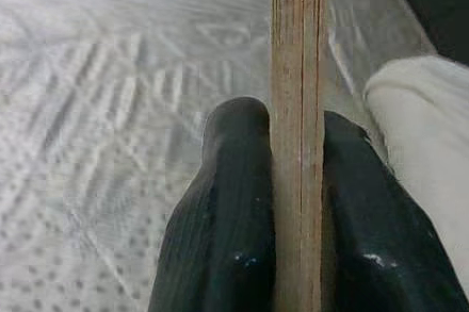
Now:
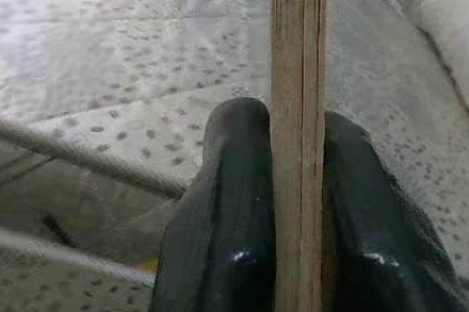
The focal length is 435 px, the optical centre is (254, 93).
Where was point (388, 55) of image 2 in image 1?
hidden
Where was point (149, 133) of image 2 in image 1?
out of view
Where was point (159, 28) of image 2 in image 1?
[59, 259]
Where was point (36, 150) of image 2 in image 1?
out of view
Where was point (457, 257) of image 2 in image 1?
out of view
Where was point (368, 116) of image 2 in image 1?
hidden
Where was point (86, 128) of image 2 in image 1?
out of view
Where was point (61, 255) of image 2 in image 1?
out of view
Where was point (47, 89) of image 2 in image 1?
out of view
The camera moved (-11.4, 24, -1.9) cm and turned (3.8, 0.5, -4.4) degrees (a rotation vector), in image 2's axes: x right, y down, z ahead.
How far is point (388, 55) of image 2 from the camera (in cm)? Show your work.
Same point in image 1: hidden, so can't triangulate
Estimated depth ≈ 65.7 cm
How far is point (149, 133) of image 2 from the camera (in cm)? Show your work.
Same point in image 1: out of view, so can't triangulate
Estimated depth ≈ 31.7 cm
